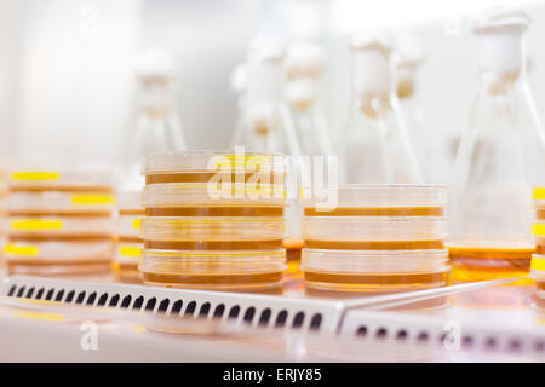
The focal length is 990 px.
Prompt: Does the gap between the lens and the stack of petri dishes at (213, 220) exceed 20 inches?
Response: Yes.

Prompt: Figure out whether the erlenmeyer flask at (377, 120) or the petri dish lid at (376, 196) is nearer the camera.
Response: The petri dish lid.

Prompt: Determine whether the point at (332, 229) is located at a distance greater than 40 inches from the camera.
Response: No.

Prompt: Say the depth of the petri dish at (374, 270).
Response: 24.0 inches.

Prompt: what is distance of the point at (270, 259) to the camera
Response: 24.9 inches.

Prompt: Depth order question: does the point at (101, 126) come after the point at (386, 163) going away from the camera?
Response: Yes.

